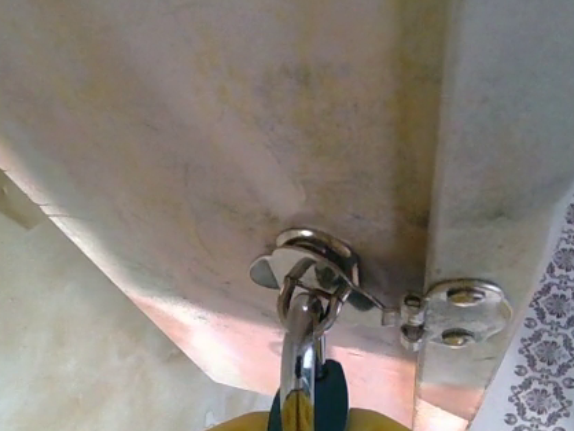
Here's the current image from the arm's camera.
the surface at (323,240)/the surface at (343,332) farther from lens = the surface at (343,332)
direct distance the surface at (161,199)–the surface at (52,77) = 2.2 centimeters
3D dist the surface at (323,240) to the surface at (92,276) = 8.2 centimeters
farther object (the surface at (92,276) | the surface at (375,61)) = the surface at (92,276)
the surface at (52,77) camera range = 6.0 centimeters
